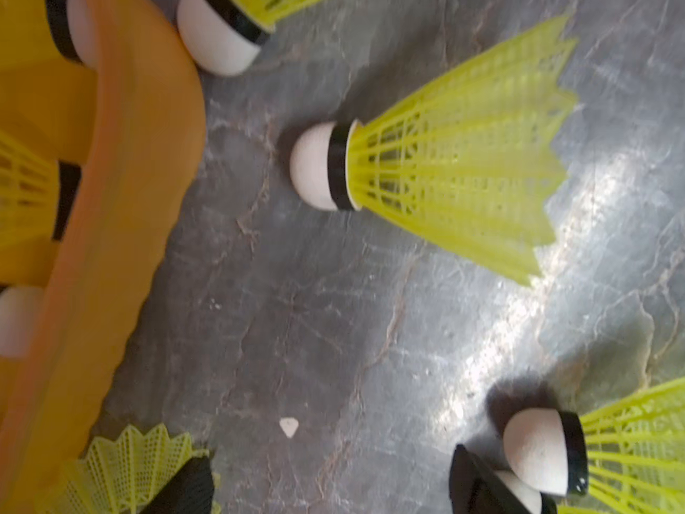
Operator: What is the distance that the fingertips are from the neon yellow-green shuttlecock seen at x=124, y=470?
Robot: around 120 millimeters
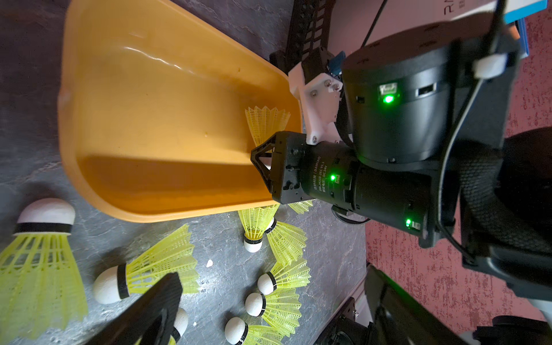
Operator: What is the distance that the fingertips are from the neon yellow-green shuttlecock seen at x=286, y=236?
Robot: around 212 millimeters
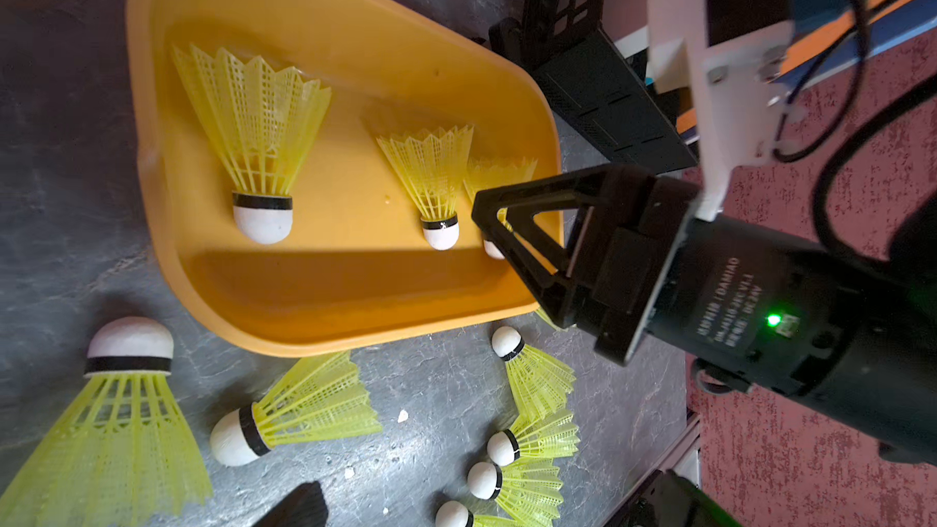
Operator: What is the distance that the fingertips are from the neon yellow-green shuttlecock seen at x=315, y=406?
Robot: around 125 millimeters
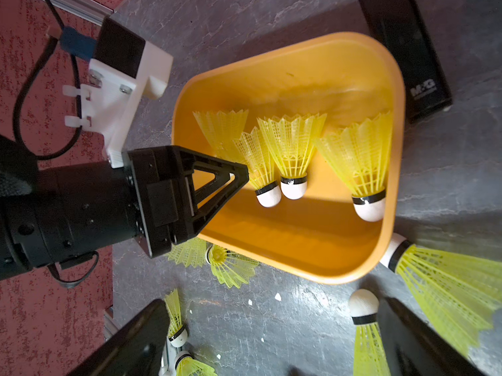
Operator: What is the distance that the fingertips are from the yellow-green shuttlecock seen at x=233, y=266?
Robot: around 198 millimeters
